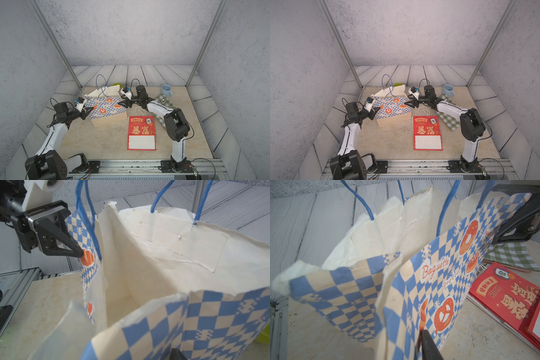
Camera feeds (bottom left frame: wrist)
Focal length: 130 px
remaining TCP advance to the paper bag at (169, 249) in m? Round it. 0.13
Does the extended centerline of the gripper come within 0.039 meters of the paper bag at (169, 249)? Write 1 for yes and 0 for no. 0
